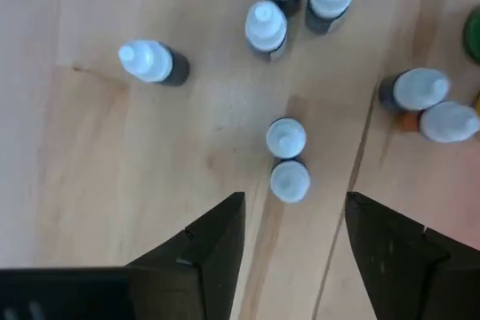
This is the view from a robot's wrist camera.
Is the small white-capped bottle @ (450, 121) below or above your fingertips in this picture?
above

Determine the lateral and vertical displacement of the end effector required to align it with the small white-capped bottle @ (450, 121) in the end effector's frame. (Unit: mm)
right by 61, up by 29

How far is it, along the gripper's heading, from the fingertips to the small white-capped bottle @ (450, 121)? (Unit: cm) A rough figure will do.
2

